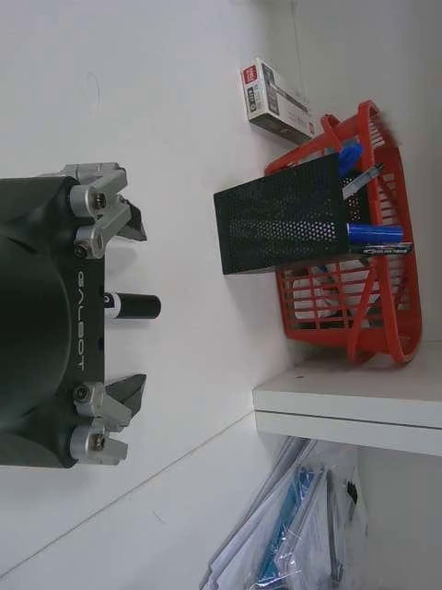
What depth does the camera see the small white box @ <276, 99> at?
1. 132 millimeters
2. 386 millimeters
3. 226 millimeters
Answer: 2. 386 millimeters
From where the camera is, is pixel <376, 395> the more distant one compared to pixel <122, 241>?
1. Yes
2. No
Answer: 1. Yes
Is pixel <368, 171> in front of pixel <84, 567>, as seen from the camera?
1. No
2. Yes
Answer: 1. No
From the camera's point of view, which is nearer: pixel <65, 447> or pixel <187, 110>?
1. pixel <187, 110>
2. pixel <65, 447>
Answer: 2. pixel <65, 447>
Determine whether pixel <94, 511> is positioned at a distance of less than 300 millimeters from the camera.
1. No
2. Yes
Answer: 2. Yes
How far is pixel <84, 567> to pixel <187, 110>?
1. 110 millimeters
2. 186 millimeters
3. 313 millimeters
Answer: 3. 313 millimeters
